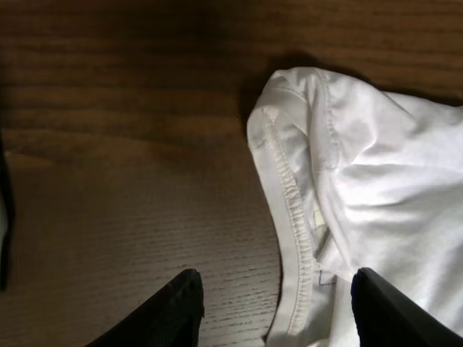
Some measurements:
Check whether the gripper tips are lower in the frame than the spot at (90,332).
no
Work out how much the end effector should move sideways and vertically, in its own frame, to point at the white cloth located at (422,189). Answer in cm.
right 10.2 cm, down 3.4 cm
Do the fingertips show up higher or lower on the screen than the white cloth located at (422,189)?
lower
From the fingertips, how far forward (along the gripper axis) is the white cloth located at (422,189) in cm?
12.1 cm
